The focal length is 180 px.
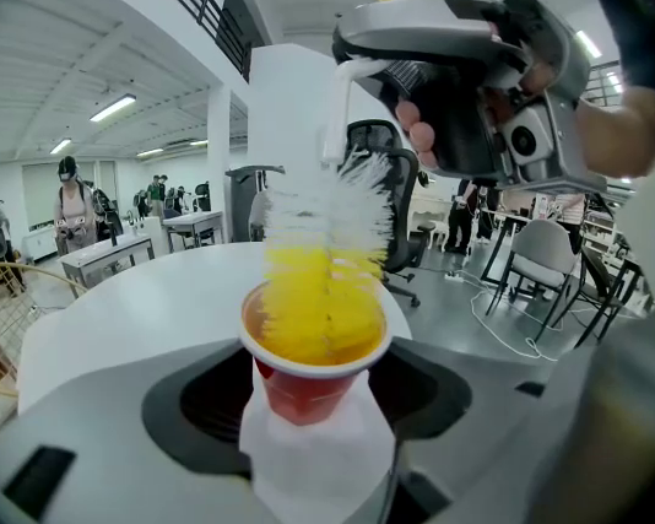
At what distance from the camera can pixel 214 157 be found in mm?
2006

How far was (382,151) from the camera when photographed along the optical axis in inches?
30.53

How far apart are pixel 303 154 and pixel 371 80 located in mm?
3280

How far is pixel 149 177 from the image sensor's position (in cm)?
410.5

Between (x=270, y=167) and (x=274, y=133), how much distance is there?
1420 millimetres

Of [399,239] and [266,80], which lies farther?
[266,80]

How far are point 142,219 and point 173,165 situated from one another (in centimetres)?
257.7

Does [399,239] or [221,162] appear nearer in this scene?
[399,239]

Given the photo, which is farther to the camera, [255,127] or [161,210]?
[161,210]

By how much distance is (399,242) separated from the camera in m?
0.984

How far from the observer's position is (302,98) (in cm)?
249.4

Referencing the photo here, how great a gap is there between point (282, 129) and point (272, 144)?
1.027ft

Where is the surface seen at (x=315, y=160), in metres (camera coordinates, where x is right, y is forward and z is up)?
(-0.180, 2.884, 1.747)

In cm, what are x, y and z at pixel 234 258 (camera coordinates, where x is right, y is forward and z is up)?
(-20.8, 38.5, 0.6)

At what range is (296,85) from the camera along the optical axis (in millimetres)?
2393

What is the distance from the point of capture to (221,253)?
0.393 m

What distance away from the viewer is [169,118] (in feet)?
8.219

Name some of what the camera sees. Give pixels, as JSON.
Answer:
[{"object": "brush", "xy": [326, 268]}, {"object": "cup", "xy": [309, 382]}]
